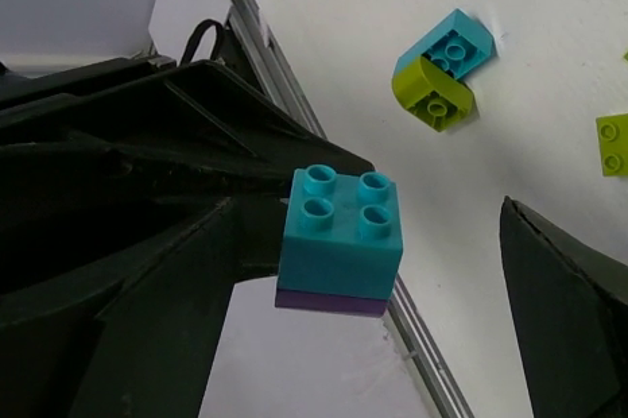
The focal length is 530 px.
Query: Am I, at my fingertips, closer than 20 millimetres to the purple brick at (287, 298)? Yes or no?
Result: No.
